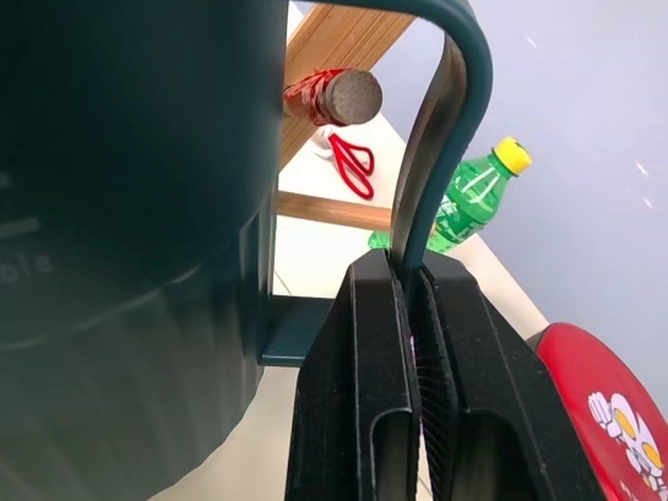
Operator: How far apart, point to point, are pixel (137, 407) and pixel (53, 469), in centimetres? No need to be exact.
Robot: roughly 2 centimetres
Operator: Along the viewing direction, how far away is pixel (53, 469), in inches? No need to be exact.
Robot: roughly 3 inches
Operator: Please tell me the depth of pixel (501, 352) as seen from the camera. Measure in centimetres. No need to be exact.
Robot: roughly 7 centimetres
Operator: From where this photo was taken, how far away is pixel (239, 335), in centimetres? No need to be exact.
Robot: roughly 9 centimetres
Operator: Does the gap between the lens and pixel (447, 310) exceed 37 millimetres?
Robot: yes
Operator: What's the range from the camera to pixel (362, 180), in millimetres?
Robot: roughly 515 millimetres
